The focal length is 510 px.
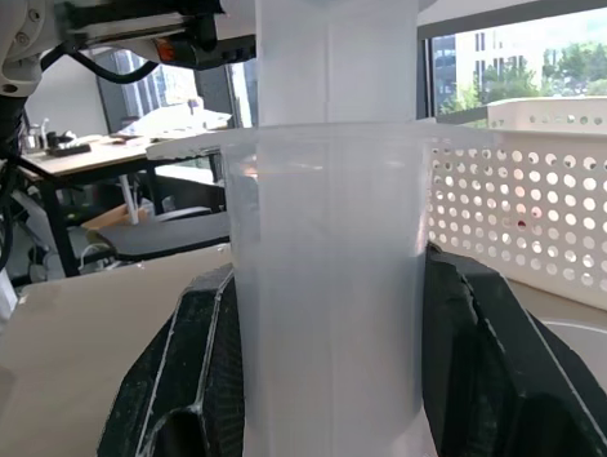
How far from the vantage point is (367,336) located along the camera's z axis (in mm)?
84

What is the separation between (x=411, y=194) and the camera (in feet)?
0.269

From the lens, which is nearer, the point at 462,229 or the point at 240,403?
the point at 240,403

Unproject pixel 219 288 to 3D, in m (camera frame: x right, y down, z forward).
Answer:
(-0.014, 0.010, 0.082)

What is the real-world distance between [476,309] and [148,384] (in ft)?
0.151

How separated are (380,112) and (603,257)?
353 mm

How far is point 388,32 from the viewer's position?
0.083 meters

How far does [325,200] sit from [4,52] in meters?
0.195

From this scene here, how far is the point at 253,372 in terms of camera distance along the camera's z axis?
0.086m

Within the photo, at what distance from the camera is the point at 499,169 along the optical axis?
42.4 cm

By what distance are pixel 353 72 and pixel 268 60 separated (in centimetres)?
1.4

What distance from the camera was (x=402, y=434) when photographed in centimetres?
9.0

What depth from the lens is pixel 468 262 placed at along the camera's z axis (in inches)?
3.35

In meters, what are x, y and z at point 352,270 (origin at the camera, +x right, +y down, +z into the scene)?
(0.008, 0.007, 0.081)

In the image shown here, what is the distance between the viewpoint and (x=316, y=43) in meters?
0.081

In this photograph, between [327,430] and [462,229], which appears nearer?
[327,430]

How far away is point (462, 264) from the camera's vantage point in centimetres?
8.4

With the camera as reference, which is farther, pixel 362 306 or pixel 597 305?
pixel 597 305

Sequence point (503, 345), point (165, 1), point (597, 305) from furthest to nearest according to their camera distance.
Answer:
1. point (597, 305)
2. point (165, 1)
3. point (503, 345)

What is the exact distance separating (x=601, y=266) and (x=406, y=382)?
1.139ft

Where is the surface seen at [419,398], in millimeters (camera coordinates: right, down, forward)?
(20, 30, 90)

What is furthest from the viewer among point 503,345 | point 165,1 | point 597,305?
point 597,305

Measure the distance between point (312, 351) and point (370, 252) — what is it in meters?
0.019
